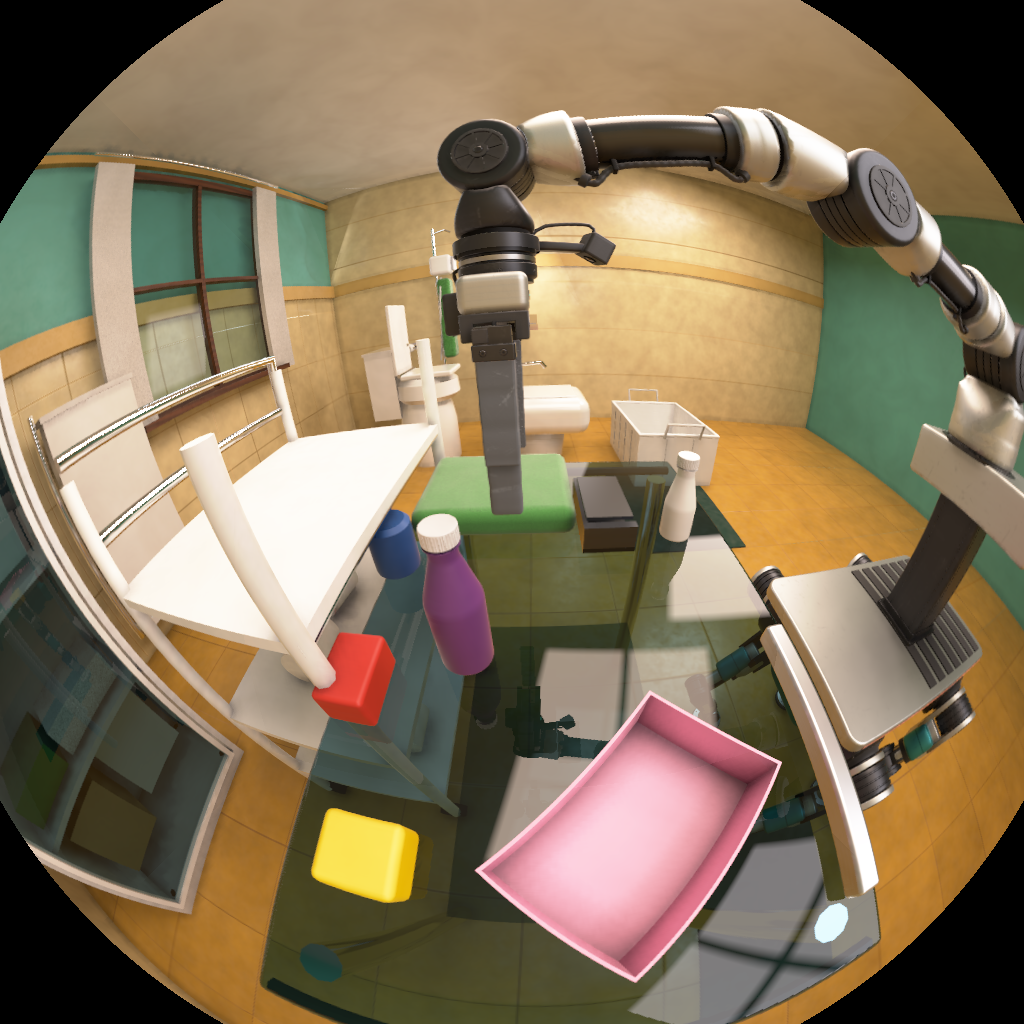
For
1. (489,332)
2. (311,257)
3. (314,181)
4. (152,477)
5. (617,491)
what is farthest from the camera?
(311,257)

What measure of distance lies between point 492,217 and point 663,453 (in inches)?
80.85

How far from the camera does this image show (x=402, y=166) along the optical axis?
188.1cm

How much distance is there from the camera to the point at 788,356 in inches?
110.46

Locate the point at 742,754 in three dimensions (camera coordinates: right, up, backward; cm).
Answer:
(19.0, -20.0, -20.0)

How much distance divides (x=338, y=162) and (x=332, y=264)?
1187 millimetres

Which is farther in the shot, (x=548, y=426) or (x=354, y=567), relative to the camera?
(x=548, y=426)

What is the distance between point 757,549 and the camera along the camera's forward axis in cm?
153.0

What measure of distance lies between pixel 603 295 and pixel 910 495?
11.215ft

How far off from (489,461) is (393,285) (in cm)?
346.1

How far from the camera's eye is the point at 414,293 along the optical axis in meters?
2.804

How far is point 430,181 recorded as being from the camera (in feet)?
7.150

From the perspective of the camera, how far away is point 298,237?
2029mm

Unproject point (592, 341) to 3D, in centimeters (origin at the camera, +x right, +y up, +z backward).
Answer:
(75.4, 159.8, -300.1)

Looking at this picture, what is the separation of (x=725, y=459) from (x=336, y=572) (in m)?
2.888

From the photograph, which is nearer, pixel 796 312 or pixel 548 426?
pixel 548 426

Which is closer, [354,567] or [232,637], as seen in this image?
[232,637]

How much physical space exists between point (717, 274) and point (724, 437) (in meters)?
1.641

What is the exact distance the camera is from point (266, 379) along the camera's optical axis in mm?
2061

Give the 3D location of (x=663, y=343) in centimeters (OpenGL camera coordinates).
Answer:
(146.4, 162.9, -294.5)

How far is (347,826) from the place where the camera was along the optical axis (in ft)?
0.563

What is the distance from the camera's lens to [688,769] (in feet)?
0.767

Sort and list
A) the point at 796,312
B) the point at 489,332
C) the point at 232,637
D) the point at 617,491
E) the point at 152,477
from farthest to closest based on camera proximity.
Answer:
the point at 796,312 > the point at 152,477 > the point at 617,491 > the point at 232,637 > the point at 489,332
